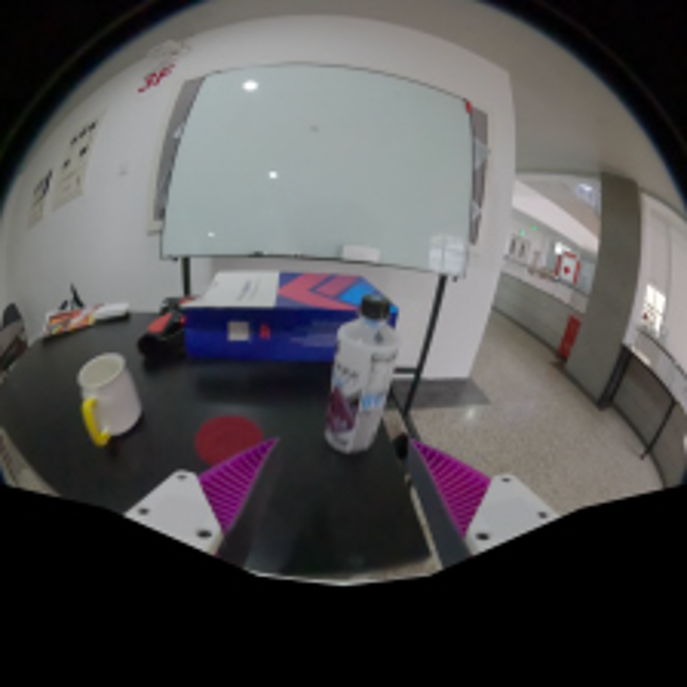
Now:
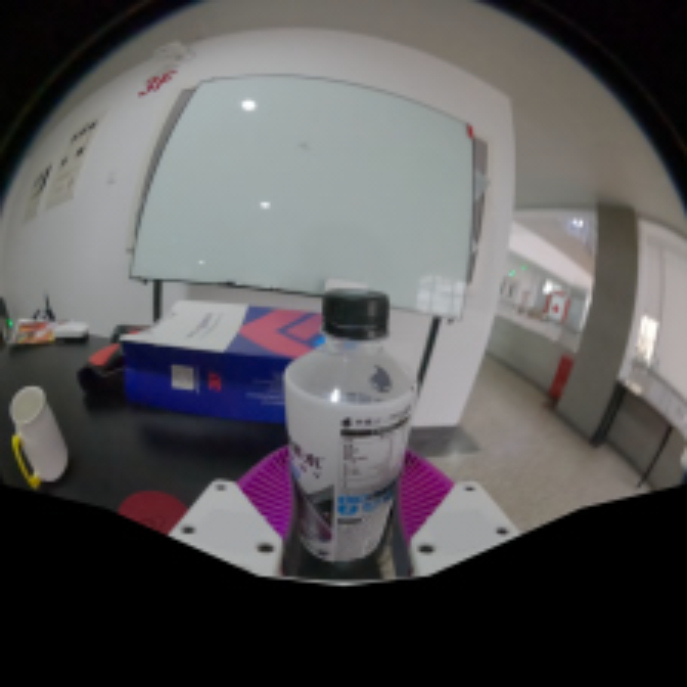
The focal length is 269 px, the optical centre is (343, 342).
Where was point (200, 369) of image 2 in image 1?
[252, 323]
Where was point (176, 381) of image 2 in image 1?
[233, 335]
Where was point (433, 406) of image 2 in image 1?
[444, 359]
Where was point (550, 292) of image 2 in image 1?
[561, 254]
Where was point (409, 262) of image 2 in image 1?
[415, 227]
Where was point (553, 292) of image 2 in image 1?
[564, 254]
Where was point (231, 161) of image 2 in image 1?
[247, 145]
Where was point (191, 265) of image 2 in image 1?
[219, 240]
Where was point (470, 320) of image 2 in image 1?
[477, 278]
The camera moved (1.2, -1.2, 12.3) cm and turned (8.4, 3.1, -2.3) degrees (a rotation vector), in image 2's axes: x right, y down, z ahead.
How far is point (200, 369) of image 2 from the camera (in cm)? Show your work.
In image 1: (252, 323)
Lens distortion: too large to triangulate
Depth by eye ~ 33.7 cm
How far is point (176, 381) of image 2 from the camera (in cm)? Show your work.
In image 1: (233, 335)
Lens distortion: too large to triangulate
Depth by eye ~ 33.1 cm
